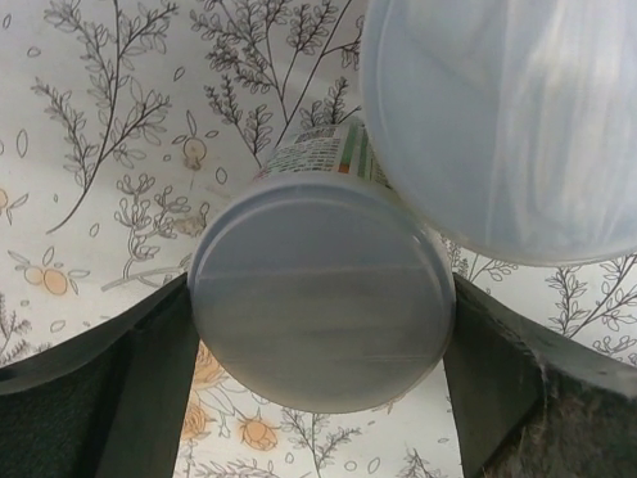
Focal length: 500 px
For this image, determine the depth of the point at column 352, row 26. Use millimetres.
163 mm.

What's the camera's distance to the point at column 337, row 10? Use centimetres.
16 cm.

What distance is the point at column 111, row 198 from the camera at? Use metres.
0.20 m.

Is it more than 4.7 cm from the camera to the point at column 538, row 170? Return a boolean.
True

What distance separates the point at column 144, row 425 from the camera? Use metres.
0.10 m.

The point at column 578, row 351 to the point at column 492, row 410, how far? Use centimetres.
2 cm.

